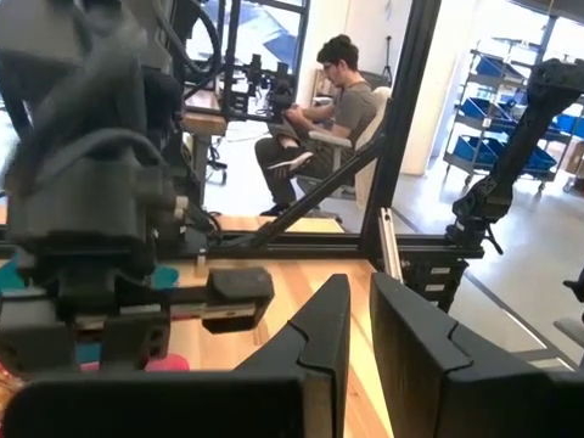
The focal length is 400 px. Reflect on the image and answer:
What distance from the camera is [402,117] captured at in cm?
64.7

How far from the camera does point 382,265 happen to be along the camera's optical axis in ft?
2.356

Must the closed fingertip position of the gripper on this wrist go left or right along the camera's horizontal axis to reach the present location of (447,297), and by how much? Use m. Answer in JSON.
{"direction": "right", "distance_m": 0.318}

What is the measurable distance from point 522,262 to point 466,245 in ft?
8.918

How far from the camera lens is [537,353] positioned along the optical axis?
6.633 feet

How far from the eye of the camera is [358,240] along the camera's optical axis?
767 millimetres

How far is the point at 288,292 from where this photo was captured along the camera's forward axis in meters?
0.615

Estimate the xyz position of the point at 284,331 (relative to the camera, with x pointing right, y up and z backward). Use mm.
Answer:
(-1, -20, -72)

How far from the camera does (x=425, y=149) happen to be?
14.432 feet

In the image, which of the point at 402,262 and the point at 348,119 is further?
the point at 348,119

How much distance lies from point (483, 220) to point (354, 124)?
149.2 cm

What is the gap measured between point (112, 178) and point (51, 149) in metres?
0.028

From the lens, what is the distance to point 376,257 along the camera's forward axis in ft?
2.418

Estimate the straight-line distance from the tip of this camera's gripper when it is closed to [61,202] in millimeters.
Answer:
131

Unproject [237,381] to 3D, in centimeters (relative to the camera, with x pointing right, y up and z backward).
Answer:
(-0.5, -1.4, -3.5)

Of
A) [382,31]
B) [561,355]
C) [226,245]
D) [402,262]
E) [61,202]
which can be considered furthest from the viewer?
[382,31]

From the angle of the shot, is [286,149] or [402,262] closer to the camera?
[402,262]

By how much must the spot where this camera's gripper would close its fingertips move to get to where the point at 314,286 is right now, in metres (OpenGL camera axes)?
(0.018, -0.090, -0.535)

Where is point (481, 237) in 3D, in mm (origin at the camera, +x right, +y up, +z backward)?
(409, -41, -814)

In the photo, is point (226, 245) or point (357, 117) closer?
point (226, 245)

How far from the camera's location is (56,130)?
179 mm

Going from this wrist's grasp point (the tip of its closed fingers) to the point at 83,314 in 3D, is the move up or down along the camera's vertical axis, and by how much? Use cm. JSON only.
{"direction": "down", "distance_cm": 2.8}

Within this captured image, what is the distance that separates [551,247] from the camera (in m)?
3.434

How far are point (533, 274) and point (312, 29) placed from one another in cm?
301.9

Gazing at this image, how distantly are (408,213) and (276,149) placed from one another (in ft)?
4.918

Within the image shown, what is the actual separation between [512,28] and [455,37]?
77.9 centimetres

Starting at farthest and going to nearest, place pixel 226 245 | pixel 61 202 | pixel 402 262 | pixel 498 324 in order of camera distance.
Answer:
1. pixel 498 324
2. pixel 402 262
3. pixel 226 245
4. pixel 61 202
